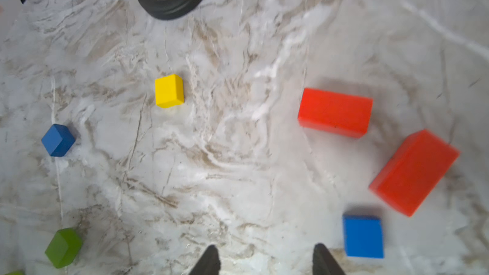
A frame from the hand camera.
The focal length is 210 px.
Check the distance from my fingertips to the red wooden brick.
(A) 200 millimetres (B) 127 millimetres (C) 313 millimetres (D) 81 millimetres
(B)
